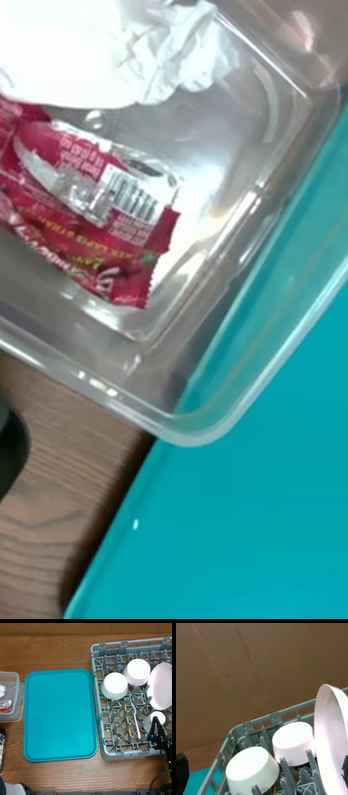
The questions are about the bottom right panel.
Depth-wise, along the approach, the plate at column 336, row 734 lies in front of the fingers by 17.8 centimeters.
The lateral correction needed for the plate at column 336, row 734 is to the right.
